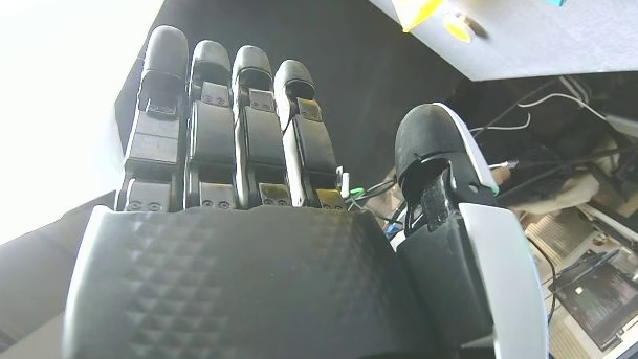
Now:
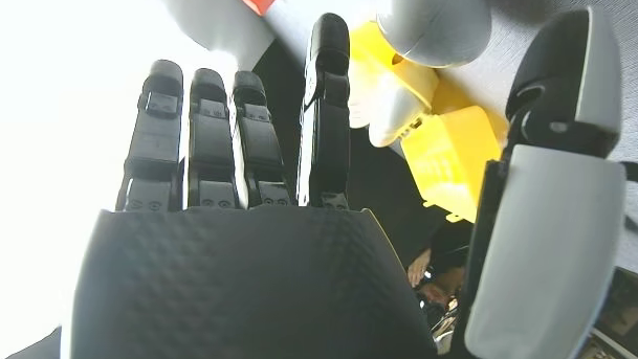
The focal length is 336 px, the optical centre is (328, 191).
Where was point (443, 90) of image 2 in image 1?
out of view
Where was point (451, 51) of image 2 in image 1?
out of view
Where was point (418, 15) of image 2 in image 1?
out of view
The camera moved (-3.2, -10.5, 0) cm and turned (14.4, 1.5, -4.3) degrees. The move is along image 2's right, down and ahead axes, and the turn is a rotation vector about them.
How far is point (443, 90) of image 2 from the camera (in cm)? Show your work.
In image 1: out of view, so can't triangulate
Depth ≈ 26.7 cm
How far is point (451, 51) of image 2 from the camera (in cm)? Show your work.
In image 1: out of view, so can't triangulate
Depth ≈ 14.1 cm
